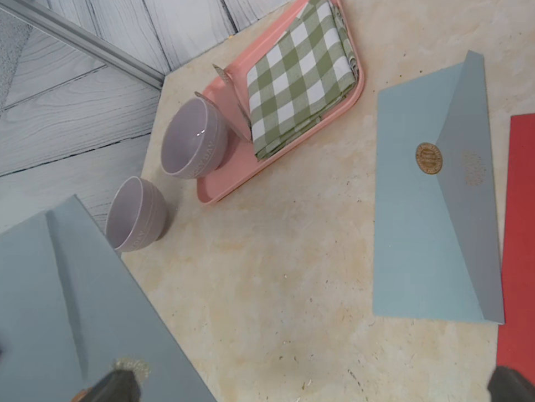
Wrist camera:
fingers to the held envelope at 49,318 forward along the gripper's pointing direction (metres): 0.079
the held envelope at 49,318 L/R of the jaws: left
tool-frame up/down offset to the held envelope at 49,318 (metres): 0.068 down
